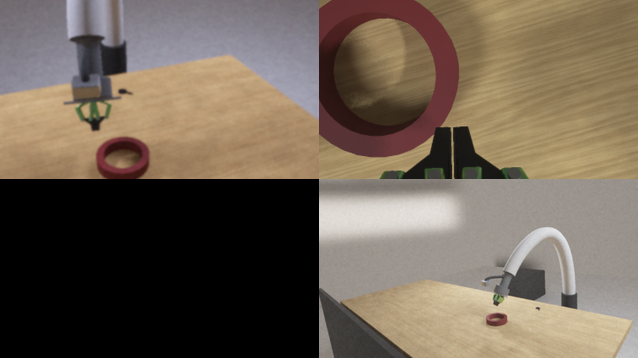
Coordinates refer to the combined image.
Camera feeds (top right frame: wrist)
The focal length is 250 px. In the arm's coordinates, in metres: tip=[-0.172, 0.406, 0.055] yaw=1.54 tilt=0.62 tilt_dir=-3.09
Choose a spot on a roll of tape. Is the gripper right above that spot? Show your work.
Roll of tape: at (322, 85)
Spot straight below the gripper: (456, 112)
Error right in the picture ≈ -0.087 m
Error up in the picture ≈ 0.022 m
Picture right, in the arm's axes = (cos(yaw), sin(yaw)) = (cos(1.54), sin(1.54)) = (0.031, 1.000)
Picture up, in the arm's axes = (-sin(yaw), cos(yaw)) = (-1.000, 0.031)
Move = error right * picture right + error up * picture up = -0.087 * (0.031, 1.000) + 0.022 * (-1.000, 0.031) = (-0.025, -0.086) m
New position = tip + move = (-0.172, 0.406) + (-0.025, -0.086) = (-0.197, 0.320) m
Length of the move = sqrt((-0.025)^2 + (-0.086)^2) = 0.090 m
Lined up (within 0.02 m)? 0.090 >= 0.02, so no
